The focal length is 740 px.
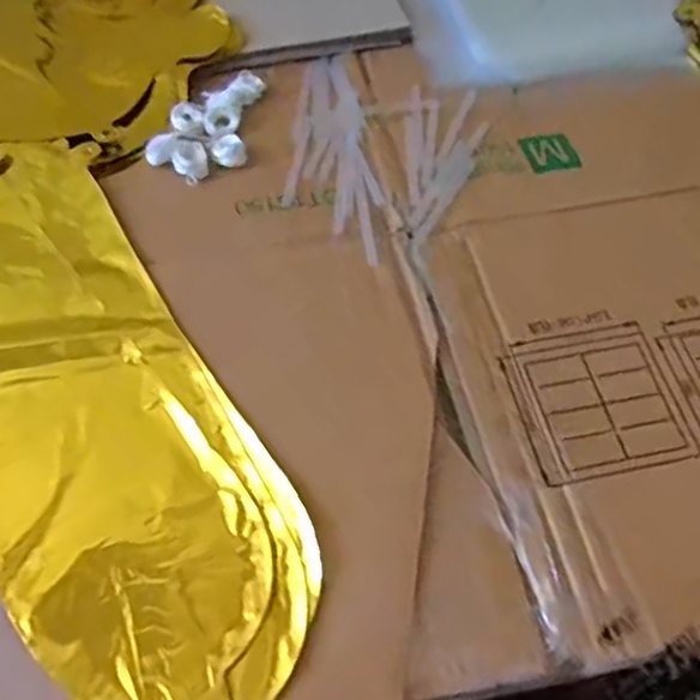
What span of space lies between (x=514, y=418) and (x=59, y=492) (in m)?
0.223

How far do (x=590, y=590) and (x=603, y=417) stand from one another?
88mm

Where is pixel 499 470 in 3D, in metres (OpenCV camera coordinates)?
(0.073, 0.059, 0.361)

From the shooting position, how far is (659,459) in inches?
14.35

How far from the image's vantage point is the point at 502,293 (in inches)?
16.40

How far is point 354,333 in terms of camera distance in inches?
15.75

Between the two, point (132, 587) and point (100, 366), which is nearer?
point (132, 587)

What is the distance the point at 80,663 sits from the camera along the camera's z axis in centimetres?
30.0

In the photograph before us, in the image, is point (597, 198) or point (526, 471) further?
point (597, 198)

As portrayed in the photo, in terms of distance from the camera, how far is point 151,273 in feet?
1.361

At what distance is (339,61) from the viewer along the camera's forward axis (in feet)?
1.739

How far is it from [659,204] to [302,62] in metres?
0.263

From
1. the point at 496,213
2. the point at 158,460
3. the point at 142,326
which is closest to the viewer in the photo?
the point at 158,460

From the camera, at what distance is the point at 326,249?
0.431 m

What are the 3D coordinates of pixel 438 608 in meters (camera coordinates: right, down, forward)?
(0.039, 0.114, 0.326)

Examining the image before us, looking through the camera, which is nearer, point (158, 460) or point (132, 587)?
point (132, 587)

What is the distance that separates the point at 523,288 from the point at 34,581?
0.942 ft

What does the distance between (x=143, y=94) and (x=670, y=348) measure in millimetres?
371

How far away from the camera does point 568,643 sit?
0.321 meters

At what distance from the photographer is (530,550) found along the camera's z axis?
341mm

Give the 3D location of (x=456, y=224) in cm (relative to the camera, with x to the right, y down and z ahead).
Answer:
(6.4, -7.5, 44.4)

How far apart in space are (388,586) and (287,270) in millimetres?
184

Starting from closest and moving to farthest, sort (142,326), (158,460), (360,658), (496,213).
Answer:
1. (360,658)
2. (158,460)
3. (142,326)
4. (496,213)
